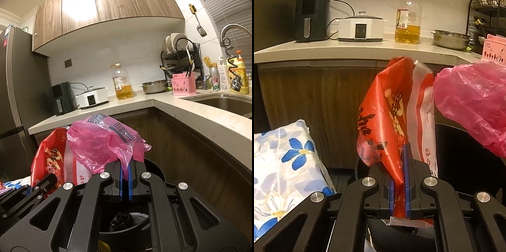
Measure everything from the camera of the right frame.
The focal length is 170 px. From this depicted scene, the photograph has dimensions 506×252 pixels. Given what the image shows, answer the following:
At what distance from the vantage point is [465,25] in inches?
40.08

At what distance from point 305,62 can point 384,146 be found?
0.710 metres

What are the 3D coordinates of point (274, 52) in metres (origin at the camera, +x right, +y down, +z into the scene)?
(-0.492, -0.312, 0.603)

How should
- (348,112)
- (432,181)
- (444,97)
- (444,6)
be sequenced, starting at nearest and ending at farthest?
(432,181), (444,97), (348,112), (444,6)

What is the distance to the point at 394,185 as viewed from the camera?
0.087 metres

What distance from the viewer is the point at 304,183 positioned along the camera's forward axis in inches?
10.76

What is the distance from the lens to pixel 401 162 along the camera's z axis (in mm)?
99

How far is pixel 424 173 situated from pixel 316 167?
27.6 cm

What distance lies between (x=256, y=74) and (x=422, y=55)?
0.816 meters

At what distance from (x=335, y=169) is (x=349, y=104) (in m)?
0.478

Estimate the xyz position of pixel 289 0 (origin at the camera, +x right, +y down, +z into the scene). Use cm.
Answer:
(-65.3, -80.5, 78.2)

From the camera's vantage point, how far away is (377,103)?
0.113 m

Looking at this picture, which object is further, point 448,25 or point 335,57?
point 448,25

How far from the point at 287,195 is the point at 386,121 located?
0.248 meters

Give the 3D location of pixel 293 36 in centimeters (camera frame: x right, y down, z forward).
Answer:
(-65.7, -62.6, 99.0)

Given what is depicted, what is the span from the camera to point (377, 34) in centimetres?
84.7

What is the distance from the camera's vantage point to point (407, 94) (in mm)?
148

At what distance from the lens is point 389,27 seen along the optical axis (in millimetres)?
1050

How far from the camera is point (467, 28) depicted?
1015 mm

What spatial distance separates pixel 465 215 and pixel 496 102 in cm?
9.1

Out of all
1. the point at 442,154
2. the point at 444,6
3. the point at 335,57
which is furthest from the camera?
the point at 444,6

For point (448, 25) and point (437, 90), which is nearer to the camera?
point (437, 90)

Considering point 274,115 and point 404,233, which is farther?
point 274,115
